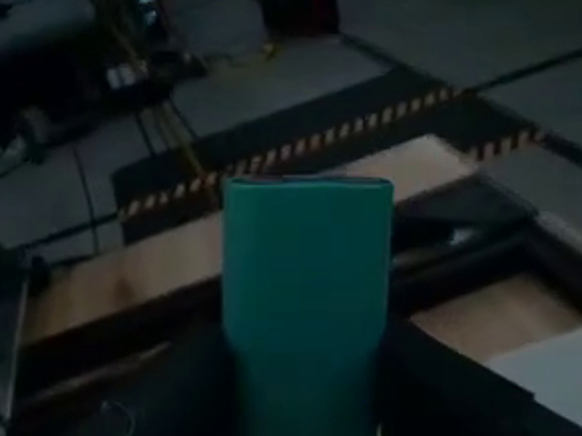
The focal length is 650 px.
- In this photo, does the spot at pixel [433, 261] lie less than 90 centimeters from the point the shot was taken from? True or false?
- True.
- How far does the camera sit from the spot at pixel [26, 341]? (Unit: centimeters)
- 37.0 centimeters.
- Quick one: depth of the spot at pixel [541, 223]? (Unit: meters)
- 0.353 meters.
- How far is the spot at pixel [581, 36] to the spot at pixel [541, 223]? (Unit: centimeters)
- 283.0 centimeters.
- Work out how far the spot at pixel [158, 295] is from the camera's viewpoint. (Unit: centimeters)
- 38.3 centimeters.
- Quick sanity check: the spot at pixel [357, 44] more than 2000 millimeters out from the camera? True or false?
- True.
